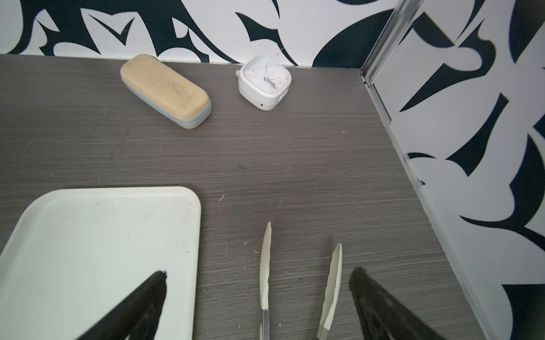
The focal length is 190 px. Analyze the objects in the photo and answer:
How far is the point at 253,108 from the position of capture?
382 mm

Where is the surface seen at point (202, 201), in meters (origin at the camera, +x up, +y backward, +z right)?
(-0.041, -0.284, -0.086)

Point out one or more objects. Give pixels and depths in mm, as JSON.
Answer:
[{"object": "white tray", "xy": [88, 235], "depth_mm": 246}]

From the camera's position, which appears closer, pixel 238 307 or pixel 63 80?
pixel 238 307

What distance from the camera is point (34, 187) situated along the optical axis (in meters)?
0.271

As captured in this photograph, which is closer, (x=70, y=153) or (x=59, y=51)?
(x=70, y=153)

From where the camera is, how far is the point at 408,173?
1.128ft

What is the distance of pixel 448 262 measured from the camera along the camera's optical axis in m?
0.276

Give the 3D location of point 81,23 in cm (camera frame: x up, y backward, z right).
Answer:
(28.3, -38.5, -36.0)

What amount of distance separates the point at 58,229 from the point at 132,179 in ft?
0.325

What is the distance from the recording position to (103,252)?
23.9 cm

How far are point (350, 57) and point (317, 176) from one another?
0.353 meters

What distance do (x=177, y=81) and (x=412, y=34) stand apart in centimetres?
48.6

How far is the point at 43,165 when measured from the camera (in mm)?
287

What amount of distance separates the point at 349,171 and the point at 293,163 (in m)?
0.101

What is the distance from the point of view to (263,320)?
21.3 centimetres

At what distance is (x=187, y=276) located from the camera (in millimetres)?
236

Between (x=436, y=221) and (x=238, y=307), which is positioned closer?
(x=238, y=307)
